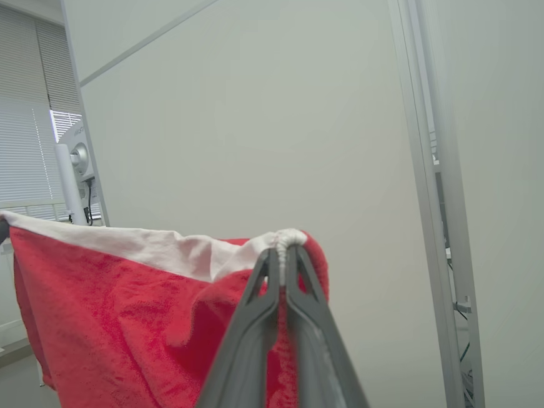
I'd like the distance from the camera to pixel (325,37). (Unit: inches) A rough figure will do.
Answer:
Approx. 25 in
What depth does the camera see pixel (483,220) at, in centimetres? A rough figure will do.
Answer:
Approx. 53 cm
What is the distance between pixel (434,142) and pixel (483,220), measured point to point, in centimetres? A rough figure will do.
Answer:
Approx. 17 cm
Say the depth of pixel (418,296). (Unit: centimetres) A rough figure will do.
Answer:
Approx. 59 cm
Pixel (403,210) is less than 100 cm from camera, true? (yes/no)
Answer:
Yes
